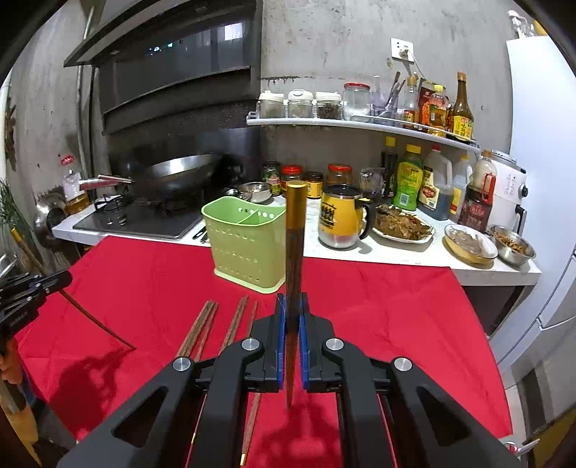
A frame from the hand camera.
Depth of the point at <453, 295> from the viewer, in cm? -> The depth is 34.6 cm.
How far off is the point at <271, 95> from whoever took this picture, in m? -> It's roughly 0.582 m from the lens.
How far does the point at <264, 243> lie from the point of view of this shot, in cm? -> Around 33.0 cm.
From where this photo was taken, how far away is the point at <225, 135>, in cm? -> Roughly 76.5 cm from the viewpoint.
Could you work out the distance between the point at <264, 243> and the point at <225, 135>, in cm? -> It's about 64.8 cm.
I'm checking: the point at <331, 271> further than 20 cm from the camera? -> yes
